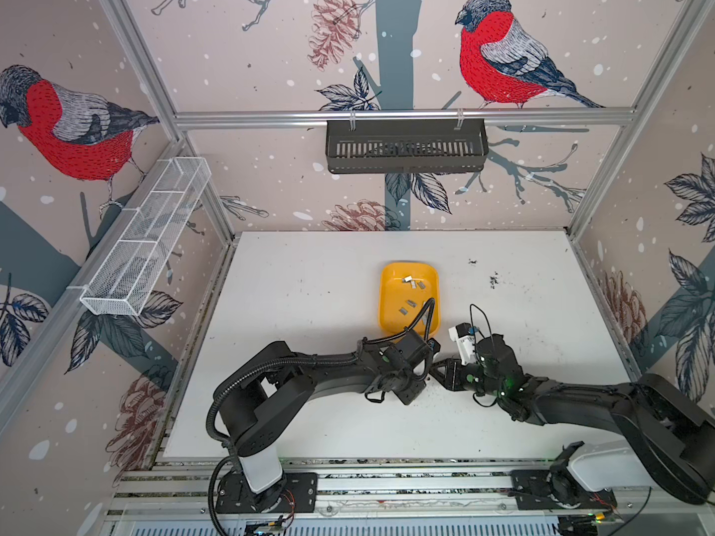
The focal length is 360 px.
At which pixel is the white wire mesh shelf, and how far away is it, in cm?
(146, 232), 80.6 cm
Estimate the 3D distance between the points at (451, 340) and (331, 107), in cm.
67.0
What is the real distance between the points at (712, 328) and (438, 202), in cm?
74.9
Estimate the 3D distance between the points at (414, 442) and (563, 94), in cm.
93.1
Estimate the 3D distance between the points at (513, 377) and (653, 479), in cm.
26.0
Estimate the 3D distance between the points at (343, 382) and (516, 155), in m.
0.839
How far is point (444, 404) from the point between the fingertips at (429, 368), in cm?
9.4
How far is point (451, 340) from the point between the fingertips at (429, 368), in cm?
9.8
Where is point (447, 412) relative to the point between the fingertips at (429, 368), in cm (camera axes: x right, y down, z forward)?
4.4, 10.2, -1.0
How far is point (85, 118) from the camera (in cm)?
70.5
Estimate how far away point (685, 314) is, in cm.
79.4
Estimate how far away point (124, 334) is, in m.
0.801
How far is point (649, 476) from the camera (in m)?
0.465
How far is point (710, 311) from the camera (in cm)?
73.0
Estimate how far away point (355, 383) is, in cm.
59.4
